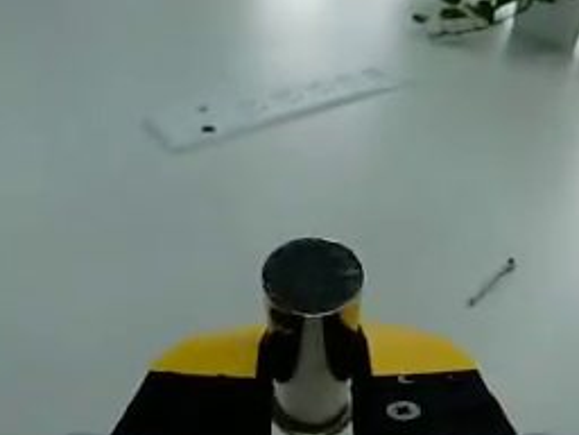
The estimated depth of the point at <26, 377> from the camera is 19.3 centimeters.
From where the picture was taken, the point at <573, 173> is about 38.7 centimeters away.
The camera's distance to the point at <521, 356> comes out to 23.2 centimeters.
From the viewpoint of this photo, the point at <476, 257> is 29.3 centimeters away.
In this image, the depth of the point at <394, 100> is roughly 46.6 centimeters.
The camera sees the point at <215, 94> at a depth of 43.2 centimeters.
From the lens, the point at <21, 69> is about 43.4 centimeters away.
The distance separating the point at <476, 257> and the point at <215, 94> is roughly 27.4 centimeters.
